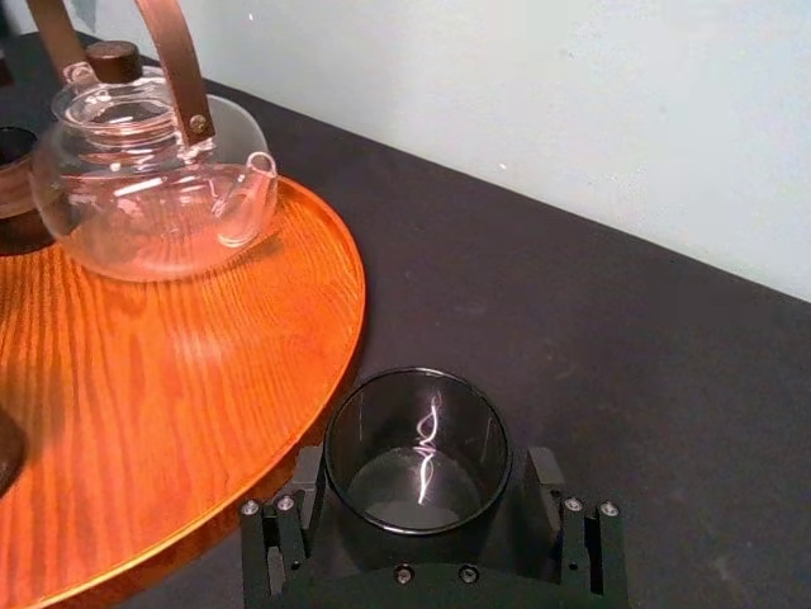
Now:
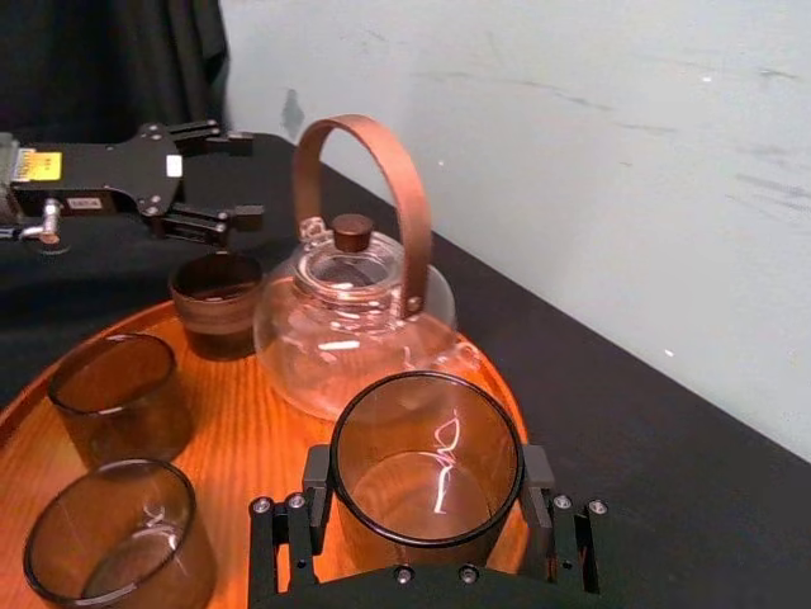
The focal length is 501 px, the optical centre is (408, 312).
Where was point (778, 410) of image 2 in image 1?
[598, 192]
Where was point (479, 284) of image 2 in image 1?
[314, 140]
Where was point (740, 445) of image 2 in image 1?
[570, 233]
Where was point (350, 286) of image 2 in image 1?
[129, 119]
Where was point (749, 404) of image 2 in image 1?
[575, 194]
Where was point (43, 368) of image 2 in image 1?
out of view
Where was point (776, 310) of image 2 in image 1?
[579, 89]
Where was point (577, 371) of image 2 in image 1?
[417, 199]
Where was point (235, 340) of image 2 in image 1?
[24, 225]
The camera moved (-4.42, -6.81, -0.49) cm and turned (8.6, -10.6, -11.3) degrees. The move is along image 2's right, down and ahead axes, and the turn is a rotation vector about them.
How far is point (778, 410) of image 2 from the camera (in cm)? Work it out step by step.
Match in image 1: (598, 192)
Lens distortion: small
Corrected for the turn = (598, 192) rotated by (-8.6, 10.6, 11.3) degrees = (722, 313)
Shift in y = 313 − 410 = -97 px
Pixels from centre = 313 − 312 = 1 px
Depth = (focal length × move down − pixels from centre × move ahead) / shift = (501 × (-6.81) − 1 × (-0.49)) / (-97) = (-3411.81 − (-0.49)) / (-97) = -3411.32 / (-97) = 35.2 cm
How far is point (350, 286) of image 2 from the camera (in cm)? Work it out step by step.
Match in image 1: (129, 119)
Lens distortion: small
Corrected for the turn = (129, 119) rotated by (-8.6, 10.6, 11.3) degrees = (280, 176)
Shift in y = 176 − 286 = -110 px
Pixels from centre = 176 − 312 = -136 px
Depth = (focal length × move down − pixels from centre × move ahead) / shift = (501 × (-6.81) − (-136) × (-0.49)) / (-110) = (-3411.81 − 66.64) / (-110) = -3478.45 / (-110) = 31.6 cm
